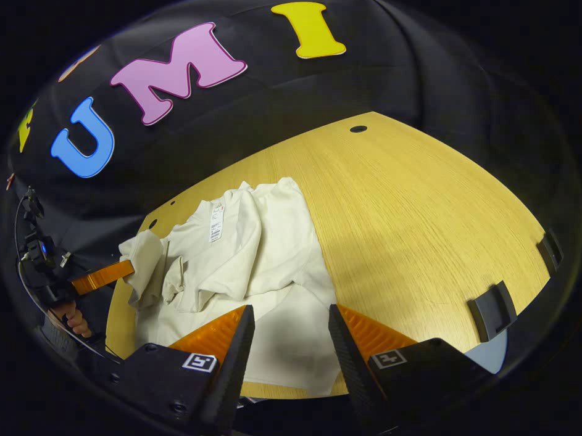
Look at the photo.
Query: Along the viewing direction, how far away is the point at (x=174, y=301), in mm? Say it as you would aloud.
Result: three hundred twenty-three millimetres
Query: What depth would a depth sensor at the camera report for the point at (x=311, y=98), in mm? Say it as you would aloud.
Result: five hundred forty-eight millimetres
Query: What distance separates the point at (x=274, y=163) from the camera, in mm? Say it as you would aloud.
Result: five hundred seventy millimetres
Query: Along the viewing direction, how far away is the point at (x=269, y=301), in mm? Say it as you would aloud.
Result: two hundred fifty-four millimetres
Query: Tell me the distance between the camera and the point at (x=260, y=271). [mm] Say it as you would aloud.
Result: two hundred ninety-five millimetres
